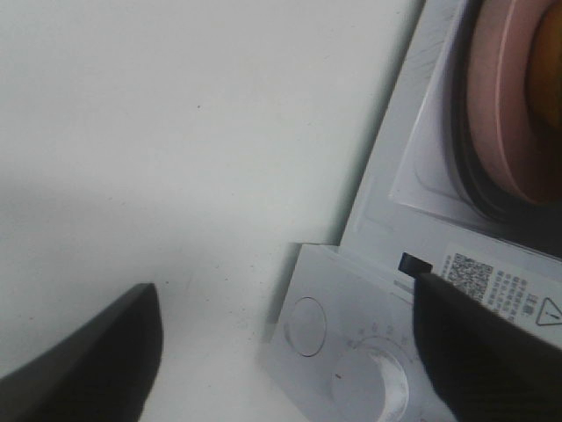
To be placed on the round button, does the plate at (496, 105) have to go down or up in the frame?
Down.

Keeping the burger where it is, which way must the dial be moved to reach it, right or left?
Right.

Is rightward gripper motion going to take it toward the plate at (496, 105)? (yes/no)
Yes.

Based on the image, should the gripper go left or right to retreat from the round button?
Left.

